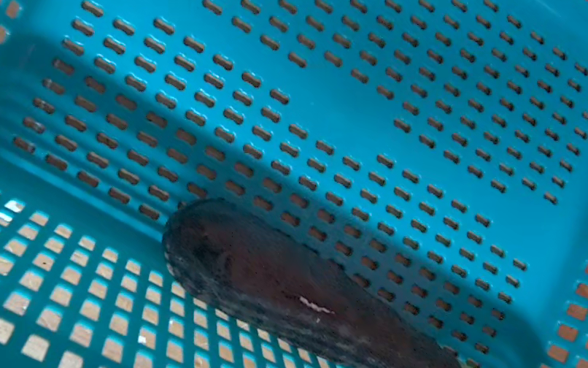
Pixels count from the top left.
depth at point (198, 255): 7 in.
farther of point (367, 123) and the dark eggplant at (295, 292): Point (367, 123).
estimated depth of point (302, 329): 8 in.
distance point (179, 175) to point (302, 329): 3 in.
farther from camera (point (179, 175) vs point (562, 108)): Point (562, 108).
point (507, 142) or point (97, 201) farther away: Point (507, 142).
